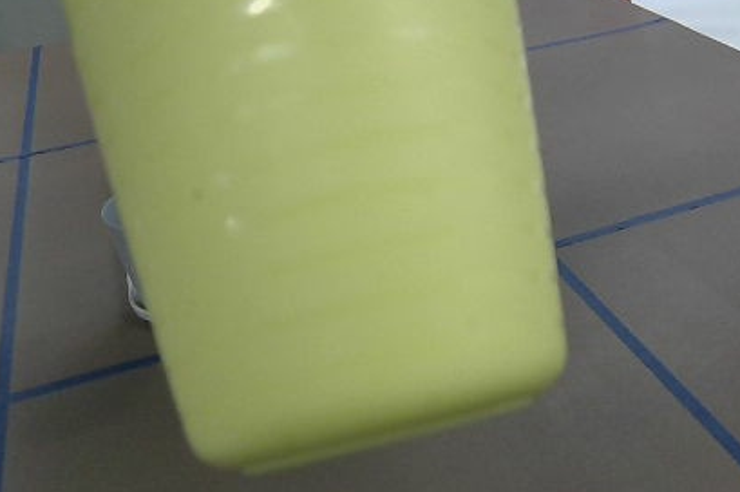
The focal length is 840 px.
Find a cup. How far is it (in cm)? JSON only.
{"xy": [312, 104], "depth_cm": 13.0}
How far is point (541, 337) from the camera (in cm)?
13.6
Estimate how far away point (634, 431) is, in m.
0.485
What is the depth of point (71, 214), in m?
0.768
